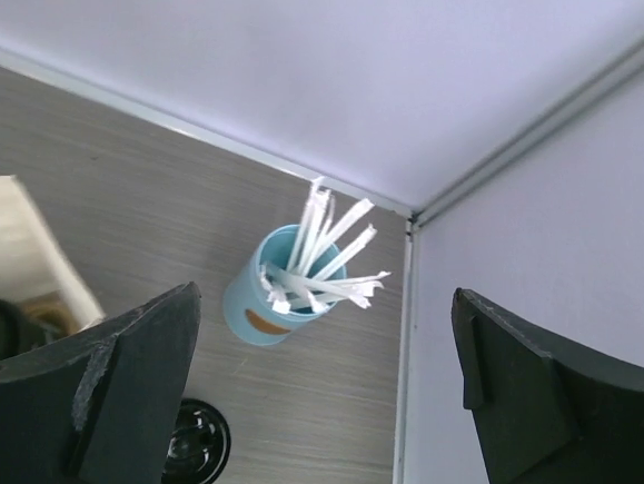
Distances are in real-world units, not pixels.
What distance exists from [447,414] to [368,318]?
17.3cm

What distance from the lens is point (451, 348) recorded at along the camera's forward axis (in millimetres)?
630

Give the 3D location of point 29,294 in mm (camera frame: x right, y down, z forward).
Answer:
(-298, 53, 446)

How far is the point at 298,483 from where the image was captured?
20.88 inches

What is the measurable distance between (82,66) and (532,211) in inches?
25.87

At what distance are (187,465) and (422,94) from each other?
0.52 metres

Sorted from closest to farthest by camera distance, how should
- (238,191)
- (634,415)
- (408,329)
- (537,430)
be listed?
1. (634,415)
2. (537,430)
3. (238,191)
4. (408,329)

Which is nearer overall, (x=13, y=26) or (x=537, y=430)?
(x=537, y=430)

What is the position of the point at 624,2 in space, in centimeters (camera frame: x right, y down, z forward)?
(31.5, -24.9, 44.3)

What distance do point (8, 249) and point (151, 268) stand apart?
0.692ft

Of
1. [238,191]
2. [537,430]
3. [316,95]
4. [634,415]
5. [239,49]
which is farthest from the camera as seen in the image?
[238,191]

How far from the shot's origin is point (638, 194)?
43.6 centimetres

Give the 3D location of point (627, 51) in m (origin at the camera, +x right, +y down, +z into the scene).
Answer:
(0.343, -0.213, 0.476)

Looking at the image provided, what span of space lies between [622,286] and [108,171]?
2.050ft

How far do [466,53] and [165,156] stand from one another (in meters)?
0.43

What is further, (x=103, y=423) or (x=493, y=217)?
(x=493, y=217)

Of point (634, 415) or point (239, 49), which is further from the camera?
point (239, 49)

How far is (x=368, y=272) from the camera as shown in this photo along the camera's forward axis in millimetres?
700

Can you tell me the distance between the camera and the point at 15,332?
0.37 m

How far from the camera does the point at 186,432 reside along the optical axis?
447mm

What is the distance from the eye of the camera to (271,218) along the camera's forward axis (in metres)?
0.67

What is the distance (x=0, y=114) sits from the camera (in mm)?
563

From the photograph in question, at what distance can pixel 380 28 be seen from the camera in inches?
20.09
